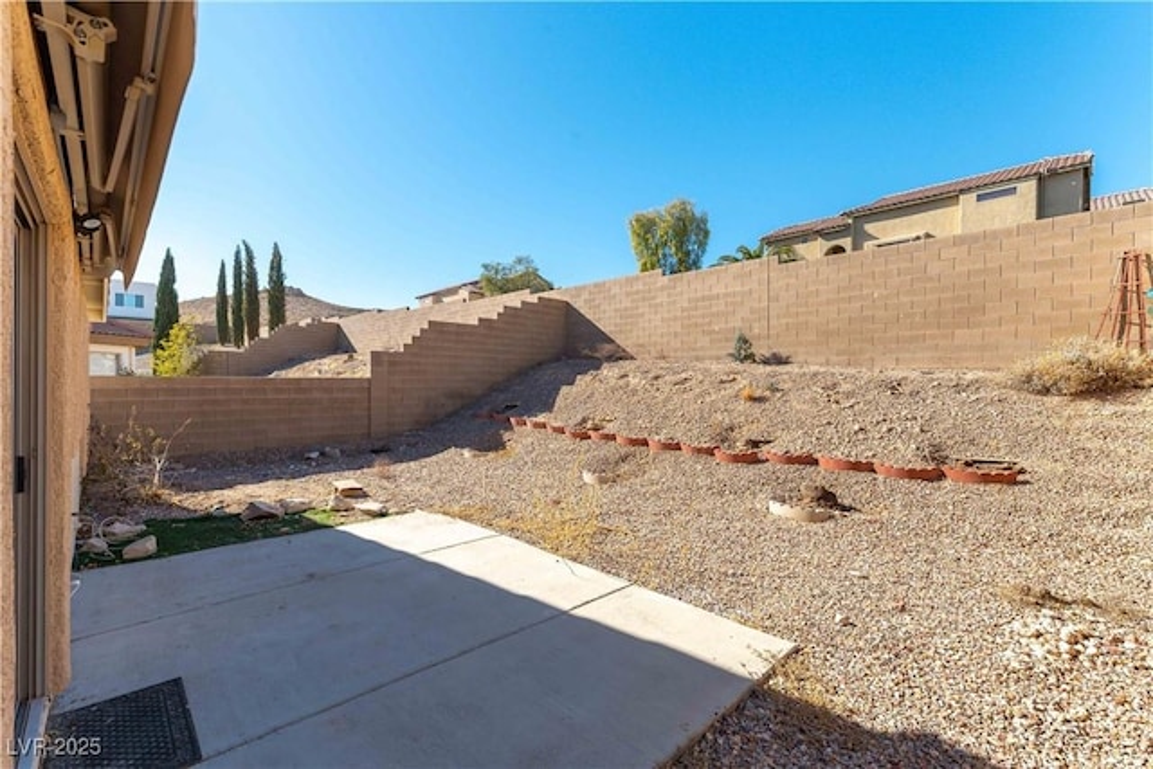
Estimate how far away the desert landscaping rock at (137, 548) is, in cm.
465.2
